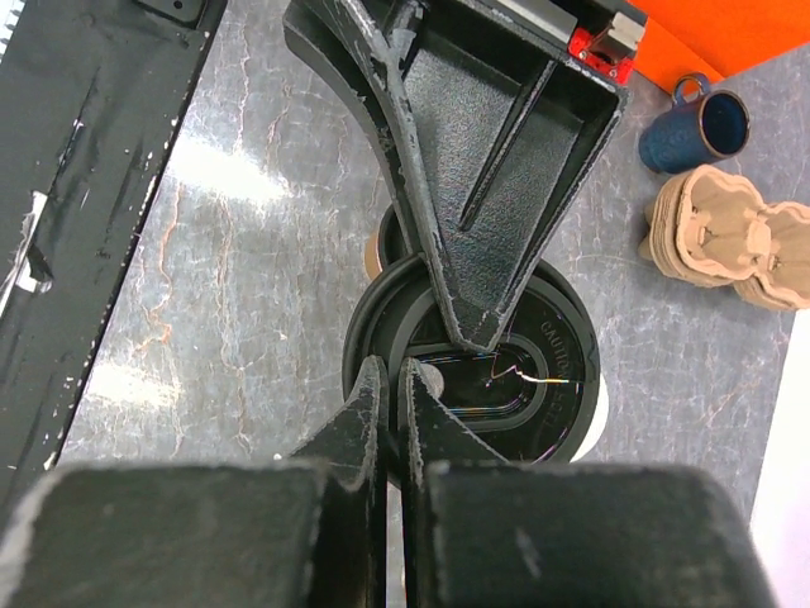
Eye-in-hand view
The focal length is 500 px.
Query: How wide is the dark blue mug where the fingers would close on it?
1: 0.252 m
2: 0.135 m
3: 0.072 m
4: 0.471 m
Result: 3: 0.072 m
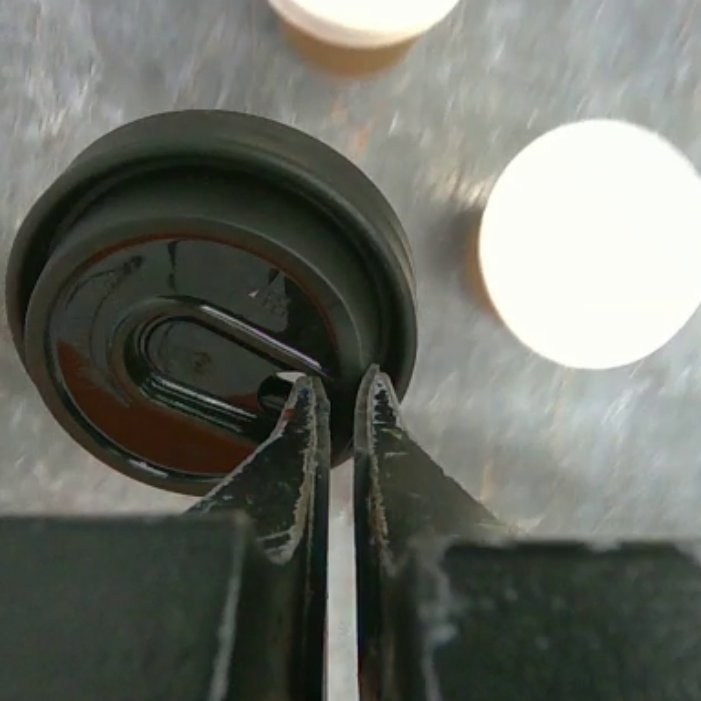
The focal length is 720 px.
Query: How wide is the lid at pixel <596, 243> where the fingers would close on it?
1: 0.178 m
2: 0.090 m
Result: 2: 0.090 m
